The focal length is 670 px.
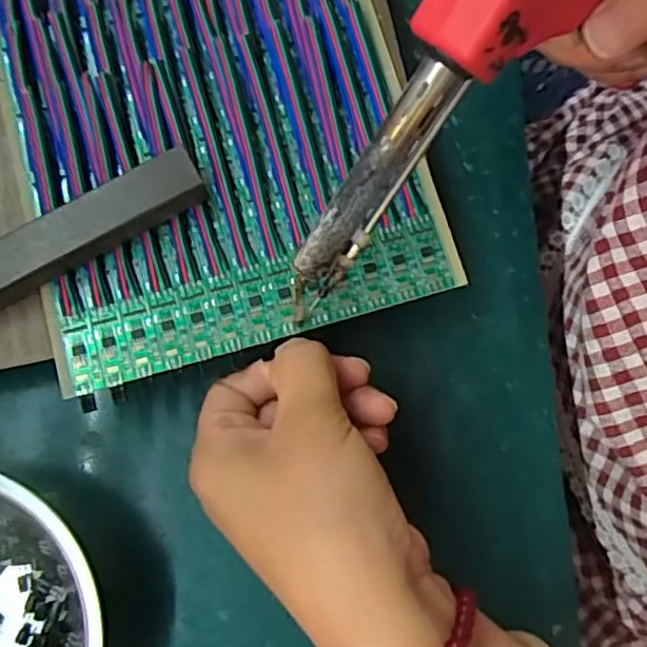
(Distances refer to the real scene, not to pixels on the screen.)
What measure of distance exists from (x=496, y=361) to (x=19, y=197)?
21.4cm

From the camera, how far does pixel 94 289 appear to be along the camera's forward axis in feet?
0.89

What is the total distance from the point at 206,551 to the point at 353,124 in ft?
0.62

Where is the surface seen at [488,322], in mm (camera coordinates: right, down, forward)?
(73, 0, 298)

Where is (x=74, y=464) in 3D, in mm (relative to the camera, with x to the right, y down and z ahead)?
(-107, 60, 287)

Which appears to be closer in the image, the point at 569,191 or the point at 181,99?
the point at 181,99

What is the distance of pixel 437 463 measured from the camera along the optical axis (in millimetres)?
284

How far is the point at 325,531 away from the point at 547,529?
12.2 centimetres

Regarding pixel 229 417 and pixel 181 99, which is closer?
pixel 229 417

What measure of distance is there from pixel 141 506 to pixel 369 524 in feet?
0.40

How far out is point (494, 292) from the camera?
30.0cm

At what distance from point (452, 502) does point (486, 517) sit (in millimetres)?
15

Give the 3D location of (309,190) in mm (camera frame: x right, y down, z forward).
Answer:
(-6, -55, 279)

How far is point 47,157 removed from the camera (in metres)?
0.28

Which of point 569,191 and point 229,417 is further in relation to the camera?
point 569,191

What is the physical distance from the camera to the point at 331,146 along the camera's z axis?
282 mm

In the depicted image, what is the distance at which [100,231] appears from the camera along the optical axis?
256mm

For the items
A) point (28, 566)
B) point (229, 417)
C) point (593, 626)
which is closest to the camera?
point (229, 417)

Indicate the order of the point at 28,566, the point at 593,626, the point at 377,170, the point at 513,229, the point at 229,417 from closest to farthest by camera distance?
1. the point at 377,170
2. the point at 229,417
3. the point at 28,566
4. the point at 513,229
5. the point at 593,626

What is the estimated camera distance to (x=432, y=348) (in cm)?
29.7

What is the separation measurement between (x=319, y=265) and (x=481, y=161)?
0.12m

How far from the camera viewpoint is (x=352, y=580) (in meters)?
0.20

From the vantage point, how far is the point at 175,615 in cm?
27.5
